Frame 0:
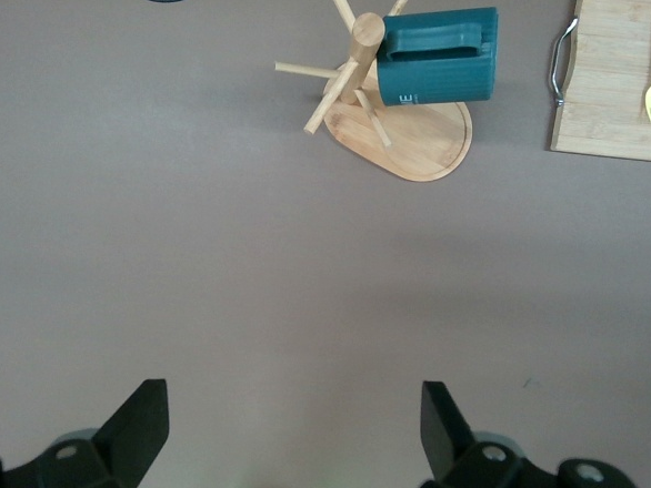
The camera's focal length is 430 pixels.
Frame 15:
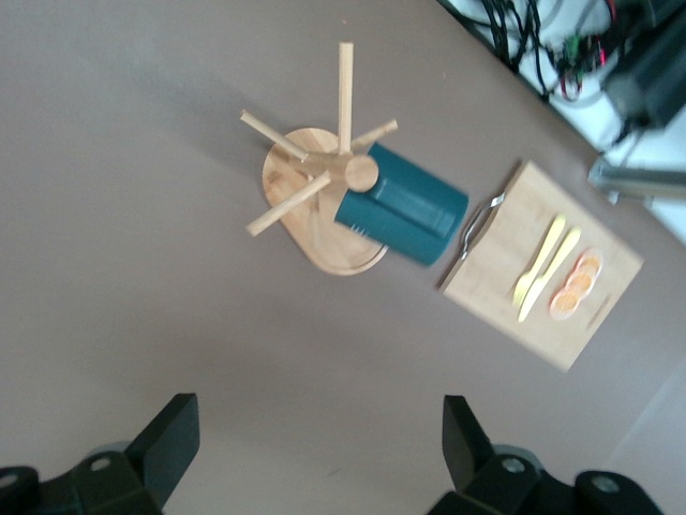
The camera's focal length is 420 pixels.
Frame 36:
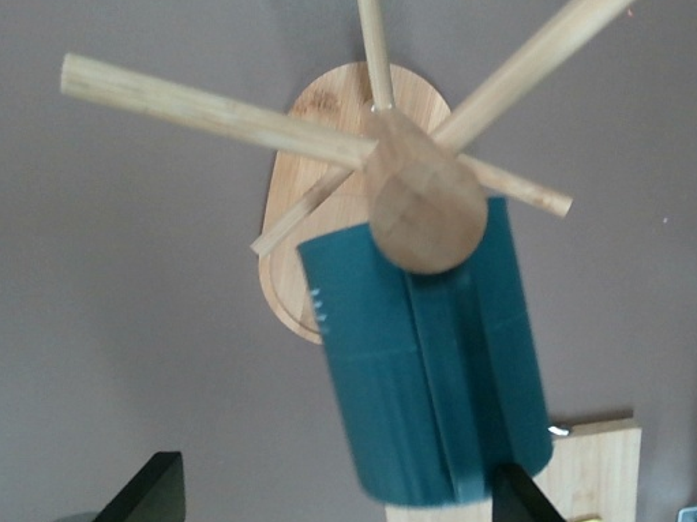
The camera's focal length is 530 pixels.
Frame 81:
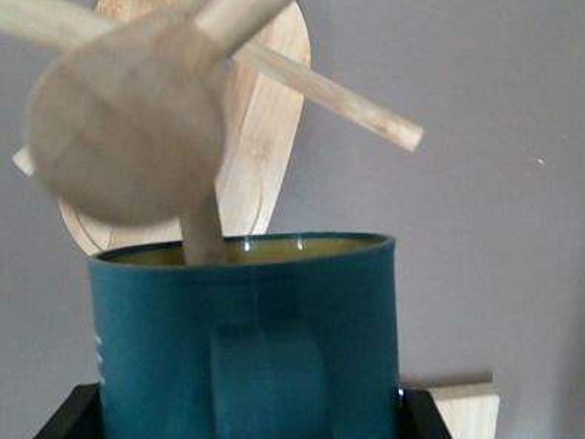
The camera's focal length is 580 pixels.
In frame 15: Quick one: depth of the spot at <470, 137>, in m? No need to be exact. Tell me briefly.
0.61 meters or so.
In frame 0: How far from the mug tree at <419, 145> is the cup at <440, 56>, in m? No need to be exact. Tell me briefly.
Looks like 0.26 meters.
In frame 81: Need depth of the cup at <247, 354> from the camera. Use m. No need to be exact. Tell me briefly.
Roughly 0.10 meters from the viewpoint.
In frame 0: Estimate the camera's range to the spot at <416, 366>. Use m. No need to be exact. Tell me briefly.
Close to 0.67 meters.
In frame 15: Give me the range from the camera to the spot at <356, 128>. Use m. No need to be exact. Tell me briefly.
Roughly 0.56 meters from the viewpoint.
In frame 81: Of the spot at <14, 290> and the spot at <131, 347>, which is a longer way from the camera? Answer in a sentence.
That would be the spot at <14, 290>.
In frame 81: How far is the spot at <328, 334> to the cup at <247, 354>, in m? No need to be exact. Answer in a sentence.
The distance is about 0.02 meters.
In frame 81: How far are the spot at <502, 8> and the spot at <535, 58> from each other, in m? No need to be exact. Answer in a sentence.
It's about 0.04 meters.
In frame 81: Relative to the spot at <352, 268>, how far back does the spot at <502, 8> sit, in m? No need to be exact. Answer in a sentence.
I'd say 0.23 meters.
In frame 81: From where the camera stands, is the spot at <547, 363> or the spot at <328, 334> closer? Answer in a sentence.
The spot at <328, 334> sits closer.
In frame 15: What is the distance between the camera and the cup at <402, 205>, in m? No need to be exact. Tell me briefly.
About 0.32 meters.
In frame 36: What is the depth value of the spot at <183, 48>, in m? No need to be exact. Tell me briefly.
About 0.37 meters.
